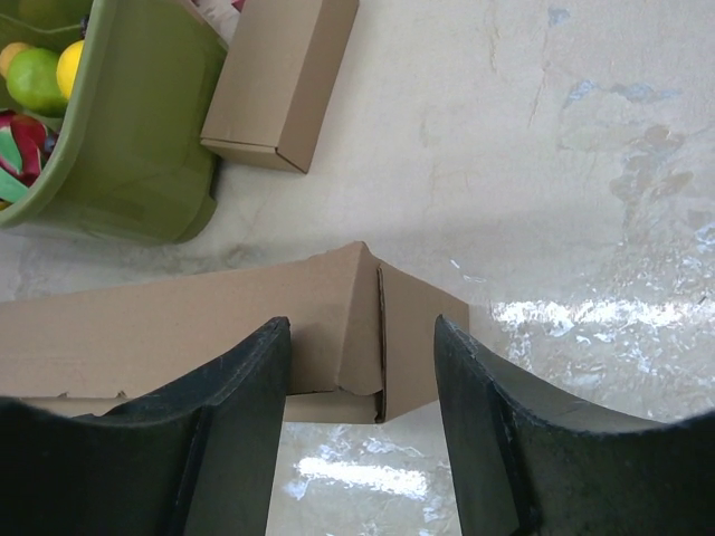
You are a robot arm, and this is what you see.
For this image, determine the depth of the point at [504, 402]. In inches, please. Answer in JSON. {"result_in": 3.1}
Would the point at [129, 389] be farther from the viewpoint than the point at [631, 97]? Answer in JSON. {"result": false}
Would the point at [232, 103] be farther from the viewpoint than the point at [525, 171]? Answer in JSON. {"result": true}
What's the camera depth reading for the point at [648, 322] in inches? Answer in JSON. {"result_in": 11.2}
